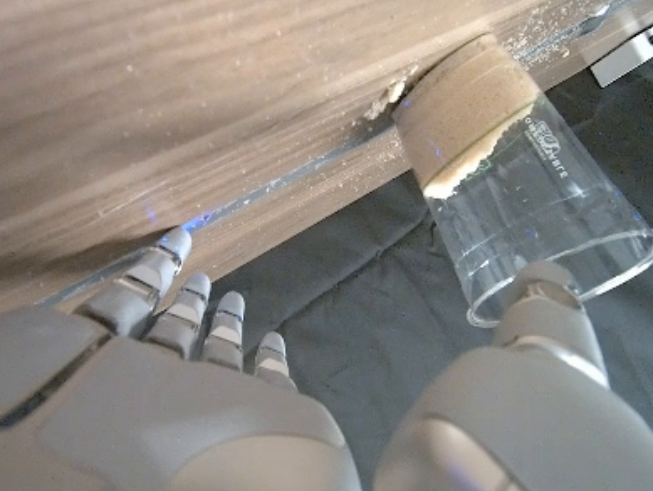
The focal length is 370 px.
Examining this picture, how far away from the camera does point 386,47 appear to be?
0.151 metres

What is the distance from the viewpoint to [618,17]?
462mm

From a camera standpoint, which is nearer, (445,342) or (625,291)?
(445,342)

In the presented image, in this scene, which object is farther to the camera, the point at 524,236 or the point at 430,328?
the point at 430,328

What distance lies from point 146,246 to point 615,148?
88.8 cm

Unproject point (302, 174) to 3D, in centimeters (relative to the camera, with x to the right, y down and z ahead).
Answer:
(-1.7, -4.2, 24.4)

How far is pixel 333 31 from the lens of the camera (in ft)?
0.381

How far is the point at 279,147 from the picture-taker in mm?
173

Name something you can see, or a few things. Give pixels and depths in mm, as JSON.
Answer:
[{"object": "sugar cup", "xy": [529, 162], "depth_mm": 202}]

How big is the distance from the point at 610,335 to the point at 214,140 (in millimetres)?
776

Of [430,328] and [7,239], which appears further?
[430,328]

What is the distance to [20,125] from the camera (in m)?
0.070

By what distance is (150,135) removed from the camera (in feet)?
0.333

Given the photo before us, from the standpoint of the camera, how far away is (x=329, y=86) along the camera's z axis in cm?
15.0

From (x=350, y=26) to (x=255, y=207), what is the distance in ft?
0.472

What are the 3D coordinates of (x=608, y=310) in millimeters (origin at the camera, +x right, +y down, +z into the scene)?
(463, 105, 703)

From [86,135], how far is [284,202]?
204 millimetres

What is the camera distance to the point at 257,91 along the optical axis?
0.391 ft
